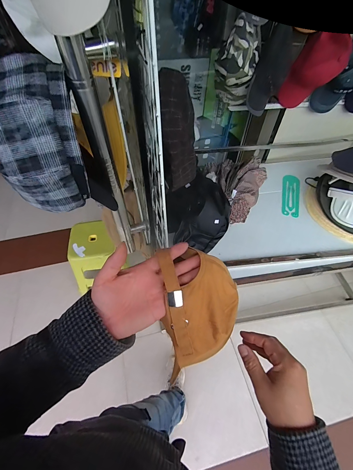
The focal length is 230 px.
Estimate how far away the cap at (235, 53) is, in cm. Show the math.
Edges: (248, 18), (222, 101)
Real size: about 29.7 cm
Apparent size = sqrt((248 - 222)^2 + (101 - 18)^2) = 87 px
Distance = focal length * real size / apparent size = 230 * 29.7 / 87 = 78.5 cm
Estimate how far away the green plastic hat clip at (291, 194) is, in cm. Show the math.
Edges: (291, 175), (290, 216)
Real size: about 19.2 cm
Apparent size = sqrt((291 - 290)^2 + (216 - 175)^2) = 41 px
Distance = focal length * real size / apparent size = 230 * 19.2 / 41 = 107.7 cm
